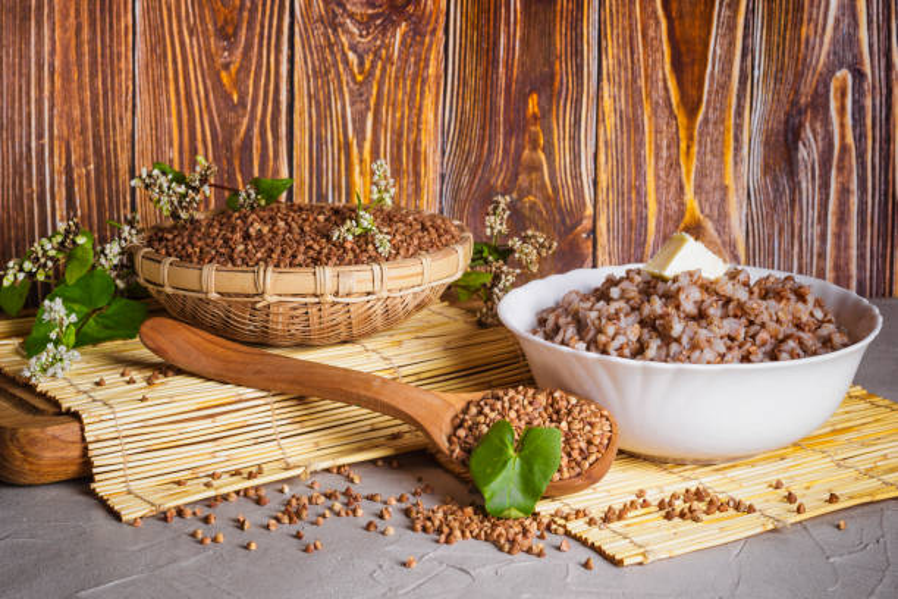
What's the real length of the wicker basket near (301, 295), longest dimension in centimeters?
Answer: around 16.1 cm
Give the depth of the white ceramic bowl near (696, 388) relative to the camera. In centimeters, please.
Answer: Looks like 66.9 cm.
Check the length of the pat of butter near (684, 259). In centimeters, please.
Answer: 3.8 cm.
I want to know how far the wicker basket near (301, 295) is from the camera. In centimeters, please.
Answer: Approximately 73.8 cm.
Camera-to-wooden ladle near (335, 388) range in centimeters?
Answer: Somewhere near 71.9 cm.
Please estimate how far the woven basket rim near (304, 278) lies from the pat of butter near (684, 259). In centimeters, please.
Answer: 19.5 cm
